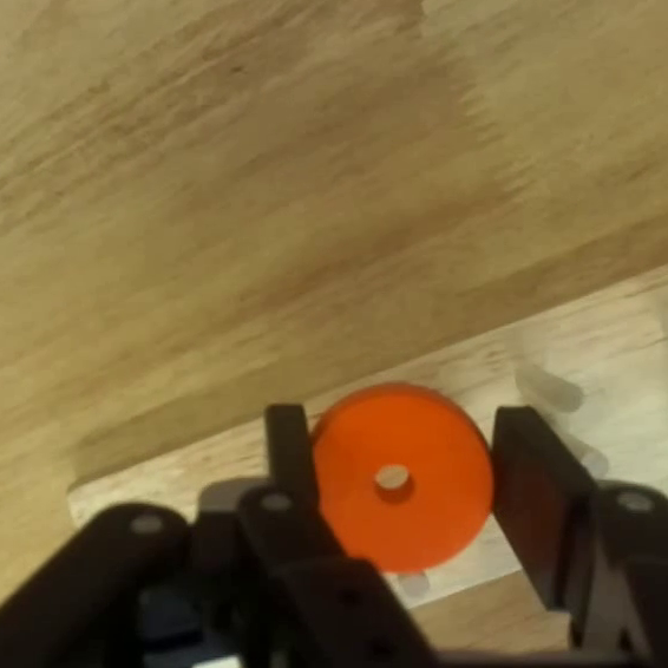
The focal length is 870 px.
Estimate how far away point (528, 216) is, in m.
0.200
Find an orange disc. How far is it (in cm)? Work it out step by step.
Position in the image: (405, 531)
Opposite edges: (339, 401), (464, 550)
Apparent span = sqrt((464 - 339)**2 + (550 - 401)**2) = 194 px
Actual span ~ 3.7 cm
Depth = focal length * actual span / apparent span = 870 * 3.7 / 194 = 16.6 cm
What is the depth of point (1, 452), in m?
0.211
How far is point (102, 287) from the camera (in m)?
0.206
